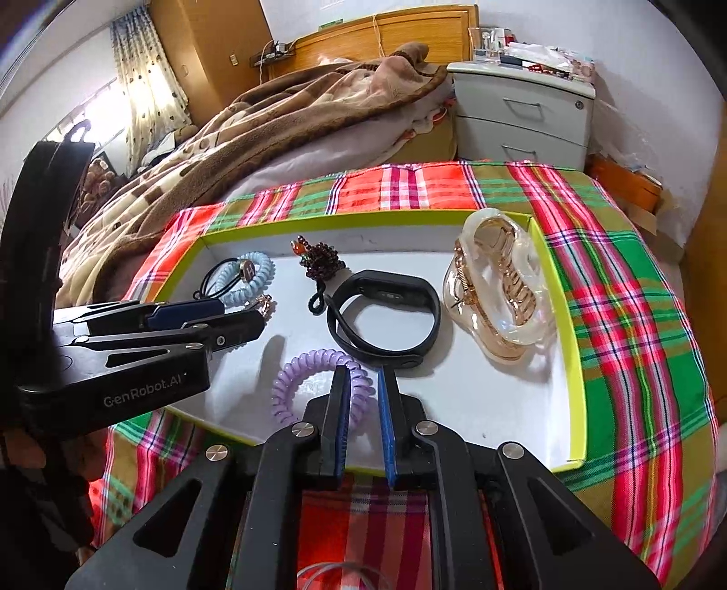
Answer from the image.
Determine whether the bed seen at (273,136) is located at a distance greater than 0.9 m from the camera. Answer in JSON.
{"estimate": false}
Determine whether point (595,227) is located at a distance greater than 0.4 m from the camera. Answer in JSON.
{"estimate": false}
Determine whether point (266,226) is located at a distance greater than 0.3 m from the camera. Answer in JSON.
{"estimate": false}
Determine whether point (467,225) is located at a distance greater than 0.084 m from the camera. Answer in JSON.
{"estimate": true}
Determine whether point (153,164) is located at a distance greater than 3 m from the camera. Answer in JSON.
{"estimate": false}
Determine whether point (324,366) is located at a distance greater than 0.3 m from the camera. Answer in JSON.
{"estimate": false}
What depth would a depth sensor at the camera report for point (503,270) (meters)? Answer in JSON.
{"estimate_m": 0.133}
